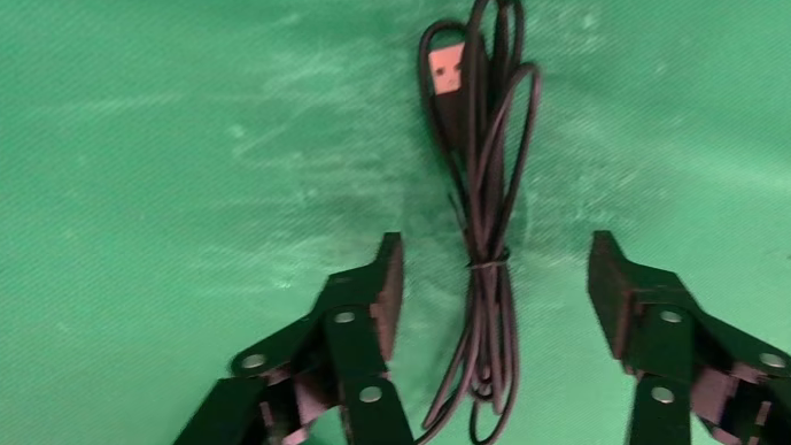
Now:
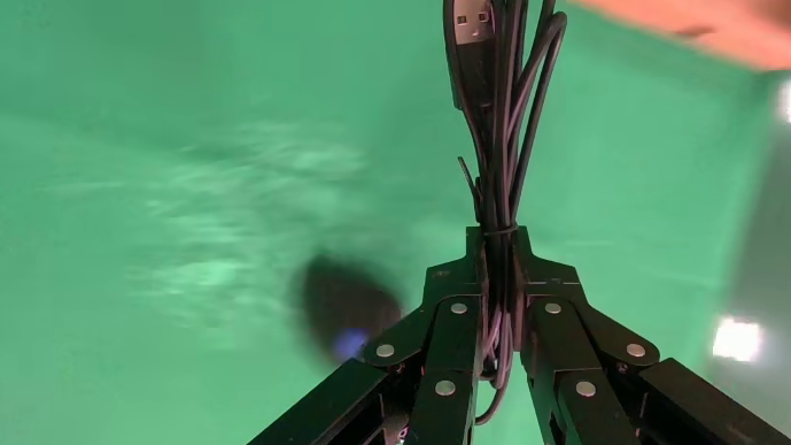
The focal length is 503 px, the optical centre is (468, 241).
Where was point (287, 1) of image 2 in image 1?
out of view
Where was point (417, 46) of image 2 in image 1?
out of view
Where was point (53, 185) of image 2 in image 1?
[46, 104]
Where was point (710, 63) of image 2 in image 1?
out of view
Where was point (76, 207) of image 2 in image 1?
[95, 145]
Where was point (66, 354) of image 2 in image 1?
[126, 394]
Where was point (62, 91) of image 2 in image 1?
out of view
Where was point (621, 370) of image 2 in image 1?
on the gripper
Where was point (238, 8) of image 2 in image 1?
out of view
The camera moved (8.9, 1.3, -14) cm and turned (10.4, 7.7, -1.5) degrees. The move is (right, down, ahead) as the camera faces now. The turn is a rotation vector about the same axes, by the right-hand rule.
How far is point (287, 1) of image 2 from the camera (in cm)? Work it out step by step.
In image 1: out of view, so can't triangulate
Estimated depth ≈ 27.8 cm
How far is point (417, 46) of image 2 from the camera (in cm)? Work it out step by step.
In image 1: out of view, so can't triangulate
Estimated depth ≈ 30.2 cm
